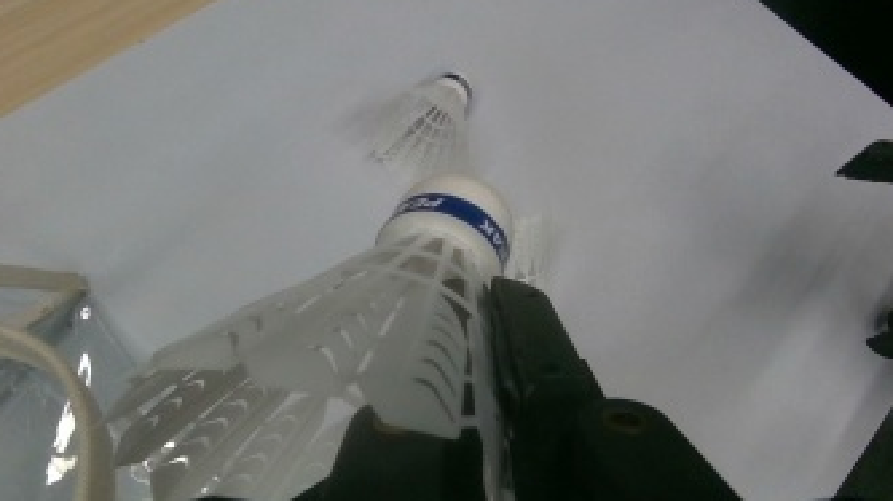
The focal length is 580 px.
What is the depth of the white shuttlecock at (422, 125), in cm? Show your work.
Actual size ≈ 5.2 cm
Edges: (384, 123), (464, 129)
Apparent size = √((464 - 384)² + (129 - 123)²) = 80 px
Distance from the camera = focal length × actual size / apparent size = 580 × 5.2 / 80 = 37.7 cm
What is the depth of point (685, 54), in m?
0.44
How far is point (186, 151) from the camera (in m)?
0.35
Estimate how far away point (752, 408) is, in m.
0.35
